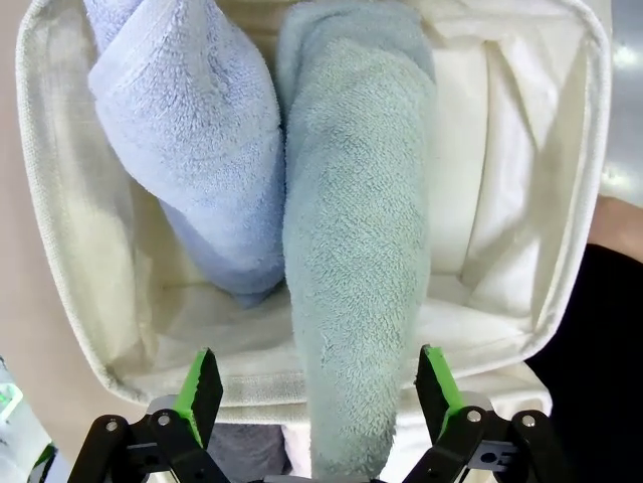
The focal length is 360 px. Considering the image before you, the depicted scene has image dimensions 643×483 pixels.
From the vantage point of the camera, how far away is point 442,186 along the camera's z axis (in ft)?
0.88

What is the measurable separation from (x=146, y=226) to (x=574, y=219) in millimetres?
289

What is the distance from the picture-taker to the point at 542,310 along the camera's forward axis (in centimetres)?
20.8

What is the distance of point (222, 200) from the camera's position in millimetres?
168

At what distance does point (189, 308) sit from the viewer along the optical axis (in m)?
0.26

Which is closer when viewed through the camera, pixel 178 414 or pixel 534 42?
pixel 178 414

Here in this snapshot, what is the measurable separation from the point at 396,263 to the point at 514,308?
14.7 centimetres

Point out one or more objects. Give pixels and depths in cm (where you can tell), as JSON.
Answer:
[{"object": "pale teal towel", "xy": [357, 253], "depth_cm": 12.9}, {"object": "lavender-blue towel", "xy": [192, 141]}]

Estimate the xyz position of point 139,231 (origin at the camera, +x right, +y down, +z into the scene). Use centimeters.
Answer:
(-12.3, -1.2, 22.5)

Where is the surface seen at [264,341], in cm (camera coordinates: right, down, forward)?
(-3.4, 5.4, 21.0)

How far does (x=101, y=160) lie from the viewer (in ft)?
0.52

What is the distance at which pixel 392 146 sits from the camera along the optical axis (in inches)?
5.49

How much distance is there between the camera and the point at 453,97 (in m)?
0.24

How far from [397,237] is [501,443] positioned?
0.08 metres

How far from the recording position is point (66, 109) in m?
0.13

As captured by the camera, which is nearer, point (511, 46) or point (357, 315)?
point (357, 315)

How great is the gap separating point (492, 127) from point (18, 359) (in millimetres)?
555

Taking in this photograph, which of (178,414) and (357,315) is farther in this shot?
(357,315)
